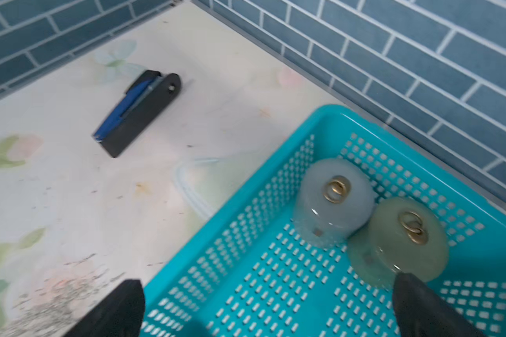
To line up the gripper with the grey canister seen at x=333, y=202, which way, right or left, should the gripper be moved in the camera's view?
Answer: right
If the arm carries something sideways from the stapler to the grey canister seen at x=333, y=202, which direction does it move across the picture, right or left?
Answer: right
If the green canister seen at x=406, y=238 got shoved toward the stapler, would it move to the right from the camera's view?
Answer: no
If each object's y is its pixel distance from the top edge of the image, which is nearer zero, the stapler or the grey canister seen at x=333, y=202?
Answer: the stapler
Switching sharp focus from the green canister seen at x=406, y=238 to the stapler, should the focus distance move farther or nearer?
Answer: farther
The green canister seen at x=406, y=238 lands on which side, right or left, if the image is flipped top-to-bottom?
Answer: right
